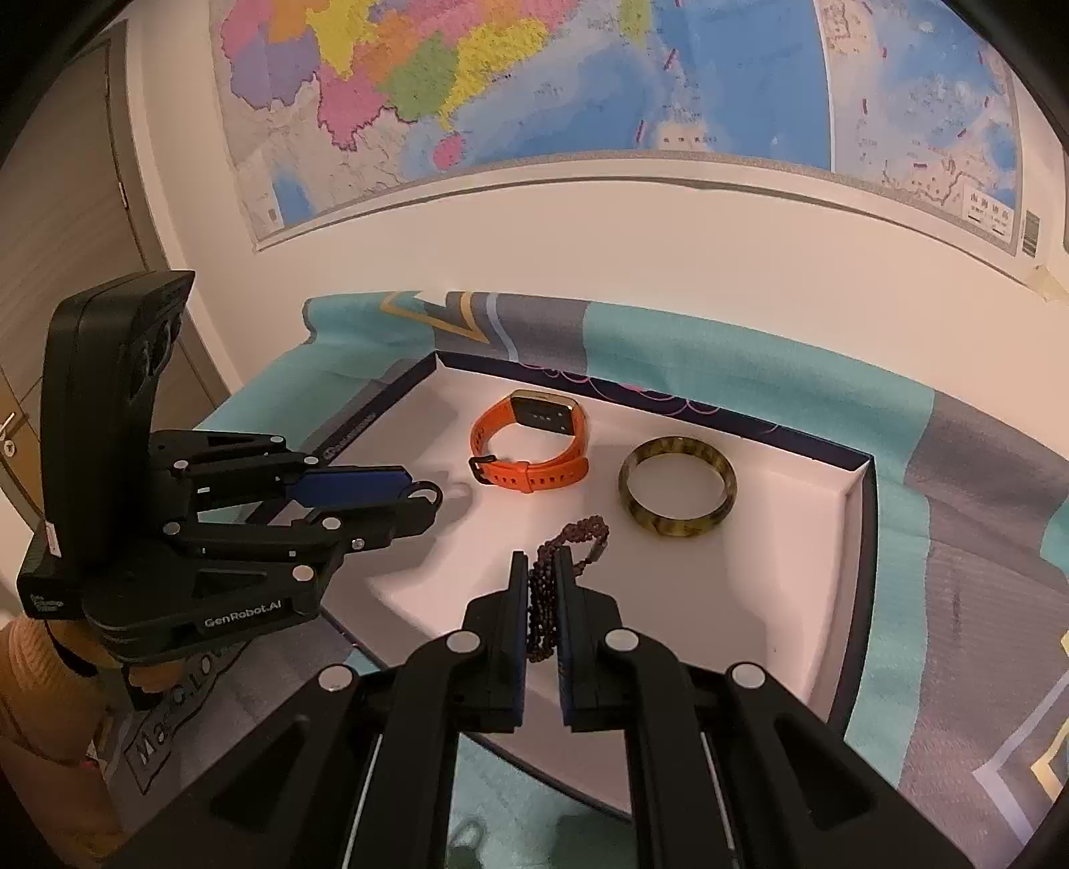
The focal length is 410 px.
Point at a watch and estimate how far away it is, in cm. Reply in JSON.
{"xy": [547, 412], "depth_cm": 23.9}
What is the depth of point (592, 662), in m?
0.071
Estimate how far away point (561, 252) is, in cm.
27.7
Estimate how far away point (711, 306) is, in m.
0.241
